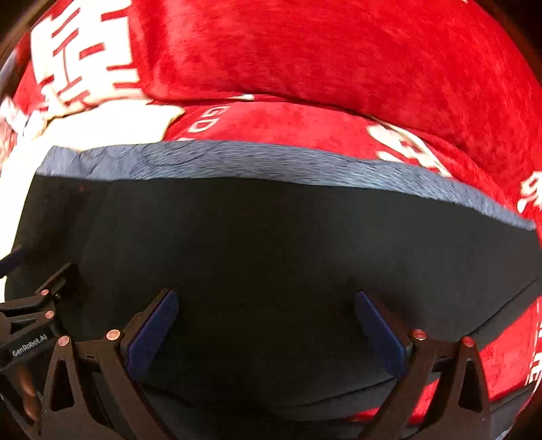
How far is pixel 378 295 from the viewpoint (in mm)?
122

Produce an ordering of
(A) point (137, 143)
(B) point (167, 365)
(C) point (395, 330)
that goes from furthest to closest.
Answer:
1. (A) point (137, 143)
2. (B) point (167, 365)
3. (C) point (395, 330)

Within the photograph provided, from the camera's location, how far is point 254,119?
0.206 m

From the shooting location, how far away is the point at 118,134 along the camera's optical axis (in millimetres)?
210

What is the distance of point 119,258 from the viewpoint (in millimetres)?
129

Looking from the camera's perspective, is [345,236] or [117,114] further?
[117,114]

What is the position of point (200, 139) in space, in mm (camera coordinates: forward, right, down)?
(200, -68, -99)

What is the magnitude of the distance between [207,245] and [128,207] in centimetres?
8.3

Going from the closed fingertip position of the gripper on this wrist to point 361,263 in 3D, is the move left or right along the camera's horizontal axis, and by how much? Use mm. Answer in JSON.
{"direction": "right", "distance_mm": 64}

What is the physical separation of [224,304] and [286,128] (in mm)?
178

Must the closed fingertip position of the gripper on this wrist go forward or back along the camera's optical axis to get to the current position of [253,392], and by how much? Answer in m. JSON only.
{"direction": "back", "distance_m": 0.034}

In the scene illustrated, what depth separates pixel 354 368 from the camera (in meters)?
0.102

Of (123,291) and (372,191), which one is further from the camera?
(372,191)

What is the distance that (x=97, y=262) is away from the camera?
127 mm

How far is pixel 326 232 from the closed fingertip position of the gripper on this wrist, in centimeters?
5.6

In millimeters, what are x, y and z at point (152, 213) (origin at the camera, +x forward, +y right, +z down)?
(145, -87, -15)

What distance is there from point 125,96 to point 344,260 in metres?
0.352

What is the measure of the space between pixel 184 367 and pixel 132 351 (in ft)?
0.173

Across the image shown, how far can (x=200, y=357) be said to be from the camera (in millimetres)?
104

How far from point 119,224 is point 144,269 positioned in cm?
5.0

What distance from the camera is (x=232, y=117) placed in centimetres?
21.2

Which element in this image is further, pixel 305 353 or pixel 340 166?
pixel 340 166

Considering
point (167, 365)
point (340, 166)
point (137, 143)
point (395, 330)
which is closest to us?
point (395, 330)

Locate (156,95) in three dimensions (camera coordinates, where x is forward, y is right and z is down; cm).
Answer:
(20.8, -14.5, -18.3)

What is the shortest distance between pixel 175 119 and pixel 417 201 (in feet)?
0.942

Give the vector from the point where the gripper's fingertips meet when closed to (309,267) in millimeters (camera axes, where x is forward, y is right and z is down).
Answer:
(1, 27, -15)

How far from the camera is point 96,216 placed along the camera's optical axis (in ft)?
0.474
